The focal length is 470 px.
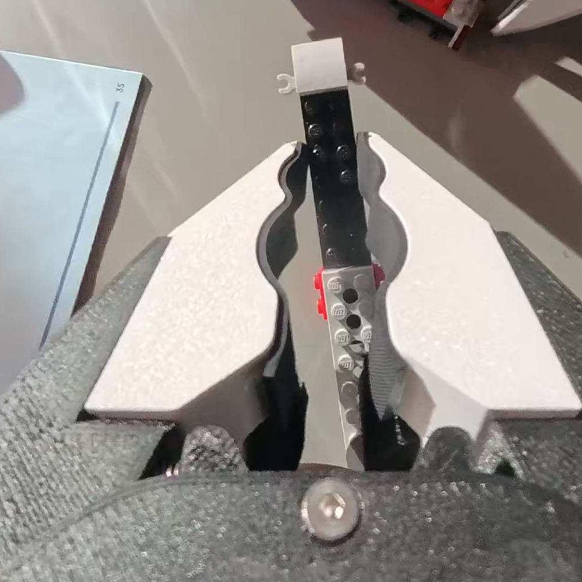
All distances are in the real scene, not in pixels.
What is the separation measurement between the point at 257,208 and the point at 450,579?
0.072 m

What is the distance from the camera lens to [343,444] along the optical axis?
0.162 m

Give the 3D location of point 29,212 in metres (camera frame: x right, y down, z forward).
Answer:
(-0.089, -0.029, 0.166)

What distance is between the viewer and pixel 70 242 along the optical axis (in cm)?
16.5

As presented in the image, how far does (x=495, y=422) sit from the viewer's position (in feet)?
0.216

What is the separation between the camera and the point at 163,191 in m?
0.169

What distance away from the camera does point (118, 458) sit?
6.6 cm

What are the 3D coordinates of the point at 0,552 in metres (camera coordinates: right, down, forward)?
(-0.031, 0.027, 0.060)

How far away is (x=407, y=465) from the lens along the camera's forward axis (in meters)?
0.131

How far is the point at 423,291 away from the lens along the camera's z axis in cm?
8.2

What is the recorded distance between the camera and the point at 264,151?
17.3 centimetres

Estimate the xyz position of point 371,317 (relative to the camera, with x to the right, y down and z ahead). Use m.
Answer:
(0.024, 0.006, 0.139)

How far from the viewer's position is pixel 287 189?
0.107 metres
